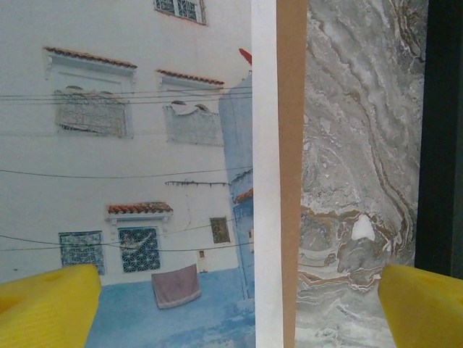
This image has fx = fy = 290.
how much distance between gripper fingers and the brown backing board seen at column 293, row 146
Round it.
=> 10 cm.
